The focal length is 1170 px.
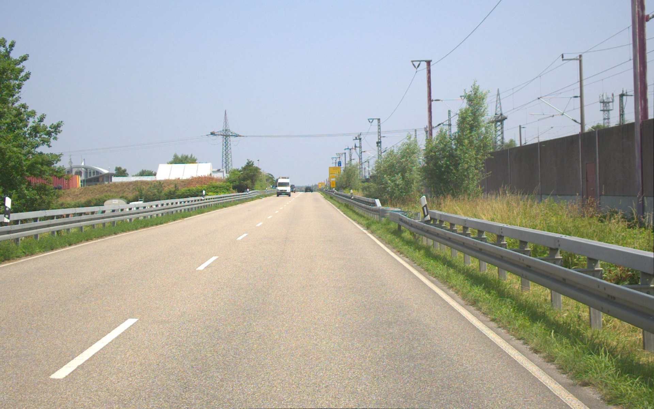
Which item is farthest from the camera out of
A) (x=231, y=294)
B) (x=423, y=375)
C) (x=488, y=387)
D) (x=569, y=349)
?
(x=231, y=294)

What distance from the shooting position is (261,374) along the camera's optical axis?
31.3 ft

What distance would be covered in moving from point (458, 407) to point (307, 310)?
6338mm

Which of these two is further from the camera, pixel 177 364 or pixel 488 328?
pixel 488 328

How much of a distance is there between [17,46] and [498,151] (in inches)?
902

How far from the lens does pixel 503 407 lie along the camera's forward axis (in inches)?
322

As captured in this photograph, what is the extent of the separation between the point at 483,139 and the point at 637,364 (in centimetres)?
4212

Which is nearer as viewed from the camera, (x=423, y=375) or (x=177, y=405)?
(x=177, y=405)

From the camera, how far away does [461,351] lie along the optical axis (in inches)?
427

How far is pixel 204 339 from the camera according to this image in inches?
452

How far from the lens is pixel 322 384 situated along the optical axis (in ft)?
29.7

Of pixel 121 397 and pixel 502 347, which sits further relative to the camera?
pixel 502 347

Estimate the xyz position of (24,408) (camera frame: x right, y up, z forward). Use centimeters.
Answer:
(-207, -142, 806)

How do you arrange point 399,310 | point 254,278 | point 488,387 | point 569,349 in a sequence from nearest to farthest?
point 488,387 → point 569,349 → point 399,310 → point 254,278

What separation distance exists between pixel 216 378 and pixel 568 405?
9.34 ft

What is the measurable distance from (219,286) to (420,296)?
3.26 meters

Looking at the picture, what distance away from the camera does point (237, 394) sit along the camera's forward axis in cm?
873

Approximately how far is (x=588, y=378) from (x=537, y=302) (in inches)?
230

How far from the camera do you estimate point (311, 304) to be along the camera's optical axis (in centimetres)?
1511

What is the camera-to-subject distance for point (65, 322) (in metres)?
13.1

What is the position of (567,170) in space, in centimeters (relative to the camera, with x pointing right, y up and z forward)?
(955, 118, 4582)

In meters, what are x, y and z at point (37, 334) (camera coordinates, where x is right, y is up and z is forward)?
(-2.96, -1.37, 12.03)

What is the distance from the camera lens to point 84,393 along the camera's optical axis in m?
8.68
